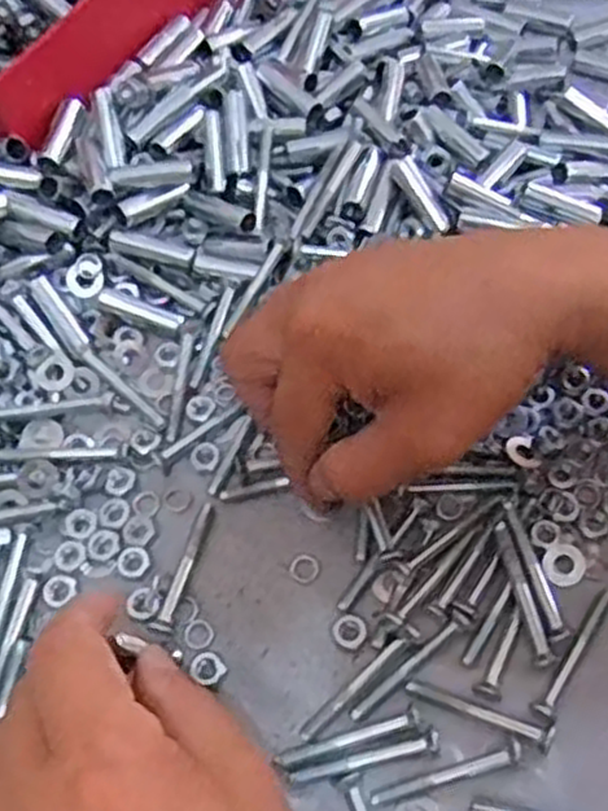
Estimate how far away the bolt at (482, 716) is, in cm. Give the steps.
Edge pixels: (404, 688), (553, 739)
Real size ≈ 5.8 cm
Size in the image = sqrt((553 - 404)^2 + (739 - 688)^2) = 157 px
Focal length ≈ 860 px
Distance = focal length * real size / size in the image = 860 * 5.8 / 157 = 31.8 cm
